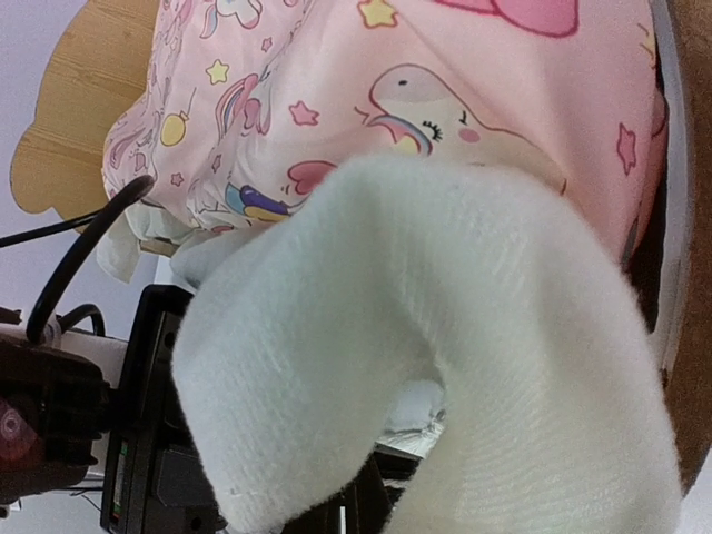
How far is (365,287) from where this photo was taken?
0.062 meters

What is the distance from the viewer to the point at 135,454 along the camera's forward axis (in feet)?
0.332

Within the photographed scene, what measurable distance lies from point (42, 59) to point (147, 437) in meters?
0.464

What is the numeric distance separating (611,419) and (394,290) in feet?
0.135

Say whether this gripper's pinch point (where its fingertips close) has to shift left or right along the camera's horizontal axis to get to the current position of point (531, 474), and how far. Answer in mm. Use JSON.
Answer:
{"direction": "right", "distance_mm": 29}

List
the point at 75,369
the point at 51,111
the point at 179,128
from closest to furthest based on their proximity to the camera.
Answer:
the point at 75,369 → the point at 179,128 → the point at 51,111

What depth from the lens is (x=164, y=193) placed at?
171 mm

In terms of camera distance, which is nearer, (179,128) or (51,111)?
(179,128)

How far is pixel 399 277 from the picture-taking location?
0.204 feet

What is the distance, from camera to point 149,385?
0.113 m

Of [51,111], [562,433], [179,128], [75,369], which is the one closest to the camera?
[562,433]

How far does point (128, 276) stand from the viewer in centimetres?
34.0

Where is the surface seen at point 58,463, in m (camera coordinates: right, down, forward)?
(-0.069, 0.047, 0.065)

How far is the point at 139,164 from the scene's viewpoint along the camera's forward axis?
0.184 meters

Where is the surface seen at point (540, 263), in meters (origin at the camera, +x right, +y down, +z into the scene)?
(0.027, -0.001, 0.050)

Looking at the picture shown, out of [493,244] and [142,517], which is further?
[142,517]

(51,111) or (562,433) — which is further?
(51,111)

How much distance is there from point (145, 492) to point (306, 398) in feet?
0.277

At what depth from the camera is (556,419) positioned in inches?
1.89

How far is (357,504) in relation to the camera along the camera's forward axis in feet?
0.222

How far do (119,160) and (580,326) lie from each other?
9.82 inches

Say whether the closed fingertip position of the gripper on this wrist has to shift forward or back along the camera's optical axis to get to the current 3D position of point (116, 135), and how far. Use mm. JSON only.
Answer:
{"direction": "forward", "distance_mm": 143}

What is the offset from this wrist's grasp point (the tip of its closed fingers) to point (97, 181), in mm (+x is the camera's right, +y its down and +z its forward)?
(-293, -153, 282)

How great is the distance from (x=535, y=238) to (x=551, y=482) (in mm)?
37

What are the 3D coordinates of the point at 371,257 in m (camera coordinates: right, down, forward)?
(0.004, -0.002, 0.061)

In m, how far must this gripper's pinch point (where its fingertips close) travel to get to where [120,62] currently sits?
0.506
